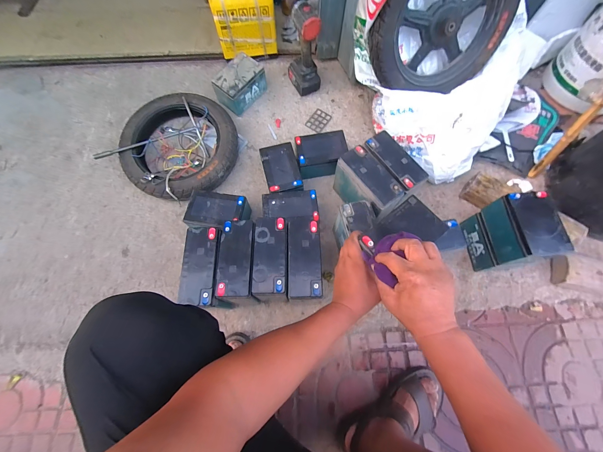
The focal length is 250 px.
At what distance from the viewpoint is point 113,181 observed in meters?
0.822

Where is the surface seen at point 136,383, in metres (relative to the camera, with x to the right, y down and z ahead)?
(-0.168, 0.161, 0.259)

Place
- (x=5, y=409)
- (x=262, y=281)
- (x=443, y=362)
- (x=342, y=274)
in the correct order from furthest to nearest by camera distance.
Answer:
(x=5, y=409), (x=262, y=281), (x=342, y=274), (x=443, y=362)

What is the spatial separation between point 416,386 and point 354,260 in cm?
40.8

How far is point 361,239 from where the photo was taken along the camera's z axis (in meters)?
0.477

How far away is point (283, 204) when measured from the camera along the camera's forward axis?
0.688m

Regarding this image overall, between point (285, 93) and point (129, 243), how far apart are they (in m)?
0.717

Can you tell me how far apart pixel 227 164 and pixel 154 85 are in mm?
482

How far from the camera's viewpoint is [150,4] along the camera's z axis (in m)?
1.142

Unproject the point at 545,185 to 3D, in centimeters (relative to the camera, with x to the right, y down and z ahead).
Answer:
(78.5, -12.8, 81.6)

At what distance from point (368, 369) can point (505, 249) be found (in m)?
0.456

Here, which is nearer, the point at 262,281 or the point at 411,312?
the point at 411,312

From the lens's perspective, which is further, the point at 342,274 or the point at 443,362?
the point at 342,274

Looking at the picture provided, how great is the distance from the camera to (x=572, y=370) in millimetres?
679

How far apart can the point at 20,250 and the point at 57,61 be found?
0.750 m

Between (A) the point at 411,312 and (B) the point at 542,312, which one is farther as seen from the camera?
(B) the point at 542,312

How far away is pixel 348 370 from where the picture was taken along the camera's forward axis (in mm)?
673

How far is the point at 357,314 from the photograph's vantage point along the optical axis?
43.7 cm

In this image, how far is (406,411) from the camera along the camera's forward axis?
56.0 centimetres

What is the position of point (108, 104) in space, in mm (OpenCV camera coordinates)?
(-713, -449, 937)

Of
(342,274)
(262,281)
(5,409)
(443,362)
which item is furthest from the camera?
(5,409)

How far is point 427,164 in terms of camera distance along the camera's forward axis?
29.91 inches

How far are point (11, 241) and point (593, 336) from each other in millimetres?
1690
